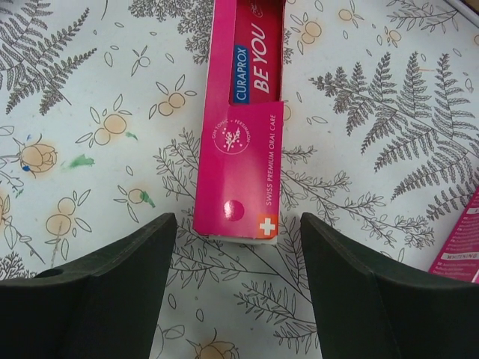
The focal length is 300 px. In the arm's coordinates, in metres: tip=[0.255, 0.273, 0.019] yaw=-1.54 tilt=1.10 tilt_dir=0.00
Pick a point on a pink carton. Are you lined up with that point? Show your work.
Pink carton: at (236, 206)
Spot straight below the gripper: (237, 220)
Error right in the picture ~ -0.002 m
Error up in the picture ~ 0.003 m
Picture right, in the arm's axes = (cos(yaw), sin(yaw)) = (cos(-1.54), sin(-1.54)) = (0.031, -1.000)
Picture up, in the arm's axes = (-sin(yaw), cos(yaw)) = (1.000, 0.031)
Move = error right * picture right + error up * picture up = -0.002 * (0.031, -1.000) + 0.003 * (1.000, 0.031) = (0.003, 0.002) m
New position = tip + move = (0.255, 0.273) + (0.003, 0.002) = (0.258, 0.275) m
Distance to move = sqrt(0.003**2 + 0.002**2) = 0.004 m
Lined up (within 0.02 m)? 0.004 < 0.02, so yes
